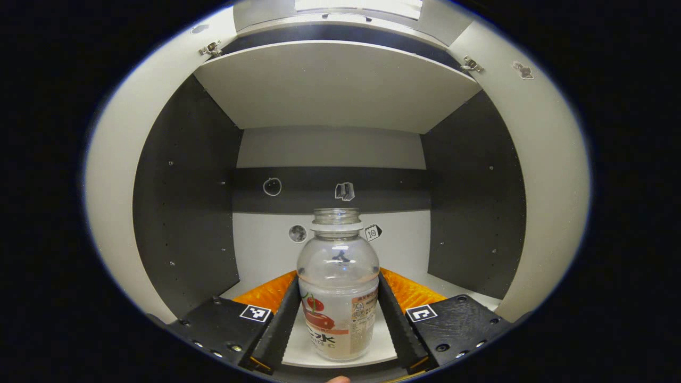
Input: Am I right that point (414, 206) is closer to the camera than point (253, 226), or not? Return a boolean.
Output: false
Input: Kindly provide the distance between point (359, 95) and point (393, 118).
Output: Taking depth into account, point (359, 95) and point (393, 118) are 109 mm apart.
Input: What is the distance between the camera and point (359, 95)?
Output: From the lens, point (359, 95) is about 254 mm away.
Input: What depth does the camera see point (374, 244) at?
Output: In camera coordinates, point (374, 244) has a depth of 360 mm.
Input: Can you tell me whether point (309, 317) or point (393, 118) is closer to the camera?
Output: For point (309, 317) versus point (393, 118), closer to the camera is point (309, 317).
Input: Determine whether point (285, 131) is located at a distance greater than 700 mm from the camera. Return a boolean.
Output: false
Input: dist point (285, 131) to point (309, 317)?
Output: In the real scene, point (285, 131) and point (309, 317) are separated by 382 mm, point to point.
